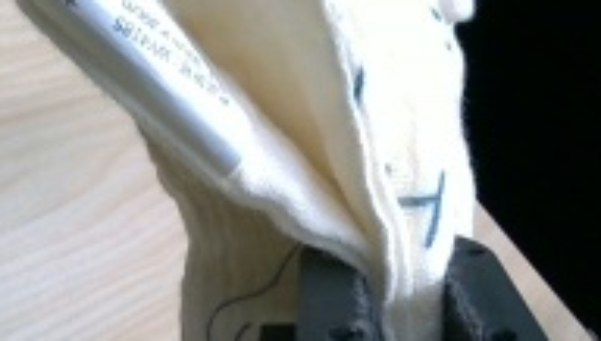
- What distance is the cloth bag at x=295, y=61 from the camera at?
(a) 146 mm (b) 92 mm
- (b) 92 mm
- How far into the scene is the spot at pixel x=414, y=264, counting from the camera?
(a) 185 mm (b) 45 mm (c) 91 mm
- (c) 91 mm
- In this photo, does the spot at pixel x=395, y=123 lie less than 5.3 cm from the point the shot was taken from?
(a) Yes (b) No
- (b) No
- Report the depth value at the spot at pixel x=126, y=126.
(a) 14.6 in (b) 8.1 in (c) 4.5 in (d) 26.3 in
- (a) 14.6 in
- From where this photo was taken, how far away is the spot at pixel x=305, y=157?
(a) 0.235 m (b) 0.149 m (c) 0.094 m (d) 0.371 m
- (c) 0.094 m
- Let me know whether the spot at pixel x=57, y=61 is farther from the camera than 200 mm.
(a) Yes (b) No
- (a) Yes
